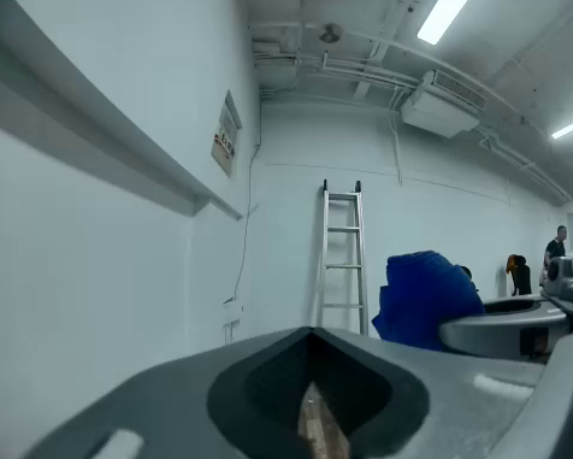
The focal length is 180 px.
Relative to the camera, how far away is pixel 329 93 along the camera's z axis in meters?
1.908

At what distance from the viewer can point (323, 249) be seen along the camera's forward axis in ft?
5.246

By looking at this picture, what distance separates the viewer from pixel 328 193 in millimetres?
1741

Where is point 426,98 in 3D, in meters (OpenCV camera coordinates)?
(1.428, -1.426, 1.338)

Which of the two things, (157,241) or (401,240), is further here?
(401,240)

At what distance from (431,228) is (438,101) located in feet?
4.852

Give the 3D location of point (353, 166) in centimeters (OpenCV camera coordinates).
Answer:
(74.8, -72.4, 192.0)

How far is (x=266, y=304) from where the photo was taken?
5.900 feet

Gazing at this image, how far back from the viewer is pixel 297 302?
1.798m

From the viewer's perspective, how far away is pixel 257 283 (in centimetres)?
182.5

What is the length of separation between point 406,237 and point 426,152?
49.86 inches

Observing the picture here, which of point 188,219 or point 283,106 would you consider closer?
point 188,219

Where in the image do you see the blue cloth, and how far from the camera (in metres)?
[426, 300], 0.111 metres

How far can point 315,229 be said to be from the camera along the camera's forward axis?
1874 millimetres

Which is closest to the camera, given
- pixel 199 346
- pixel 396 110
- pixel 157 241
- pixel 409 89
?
pixel 157 241

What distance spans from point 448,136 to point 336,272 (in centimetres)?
239.4

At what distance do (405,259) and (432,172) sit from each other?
262.9 cm

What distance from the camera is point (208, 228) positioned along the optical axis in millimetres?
1194
